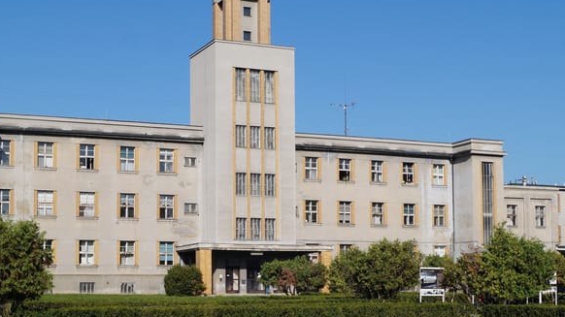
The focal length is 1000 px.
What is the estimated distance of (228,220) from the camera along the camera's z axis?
6319 centimetres

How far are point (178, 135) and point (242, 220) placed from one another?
22.7 ft

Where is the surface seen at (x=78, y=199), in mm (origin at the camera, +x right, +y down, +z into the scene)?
(-12770, 2547, 62259)

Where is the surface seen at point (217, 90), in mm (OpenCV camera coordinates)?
(-4107, -4323, 63404)

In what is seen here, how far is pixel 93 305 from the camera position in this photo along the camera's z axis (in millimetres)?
31666

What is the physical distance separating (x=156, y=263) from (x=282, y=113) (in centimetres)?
1269

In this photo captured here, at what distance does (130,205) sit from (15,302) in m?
33.0

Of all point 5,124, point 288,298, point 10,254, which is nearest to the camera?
point 10,254

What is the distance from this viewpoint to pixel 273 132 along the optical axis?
65.2 metres

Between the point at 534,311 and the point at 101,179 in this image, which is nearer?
the point at 534,311

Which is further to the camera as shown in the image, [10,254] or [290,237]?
[290,237]

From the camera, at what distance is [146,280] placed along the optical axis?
208 ft

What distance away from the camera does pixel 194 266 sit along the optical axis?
61.2 m

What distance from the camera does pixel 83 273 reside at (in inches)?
2433

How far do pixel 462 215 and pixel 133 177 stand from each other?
24082 mm

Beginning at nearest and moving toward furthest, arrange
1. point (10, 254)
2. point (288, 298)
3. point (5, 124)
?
point (10, 254), point (288, 298), point (5, 124)

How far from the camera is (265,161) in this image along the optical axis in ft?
212

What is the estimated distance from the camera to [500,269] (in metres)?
40.8

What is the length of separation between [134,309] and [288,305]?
18.3 ft

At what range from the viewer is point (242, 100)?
211 ft

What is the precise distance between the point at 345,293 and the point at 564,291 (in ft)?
79.9

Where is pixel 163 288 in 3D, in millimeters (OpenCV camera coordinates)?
(-7597, 8306, 63824)

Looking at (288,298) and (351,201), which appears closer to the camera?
(288,298)
